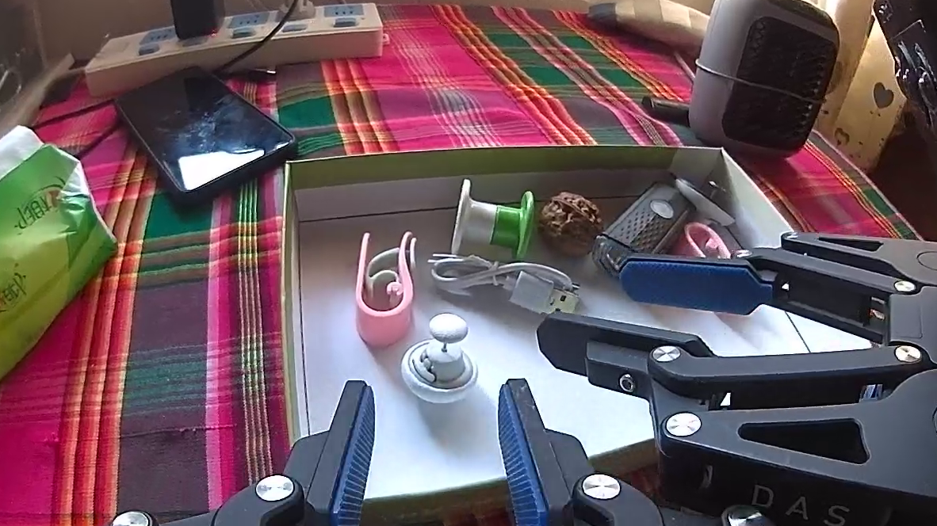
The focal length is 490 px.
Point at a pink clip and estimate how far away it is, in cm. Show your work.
Pixel: (384, 280)
Endpoints: (355, 287), (413, 290)
Span in the image = sqrt((413 - 355)^2 + (290 - 287)^2) = 58 px
True span ≈ 2.2 cm
Distance from the camera = focal length * true span / span in the image = 490 * 2.2 / 58 = 18.6 cm
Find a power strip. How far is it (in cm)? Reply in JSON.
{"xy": [345, 29], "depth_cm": 34.6}
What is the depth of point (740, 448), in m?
0.070
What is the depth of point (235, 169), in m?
0.240
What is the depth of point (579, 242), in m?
0.211
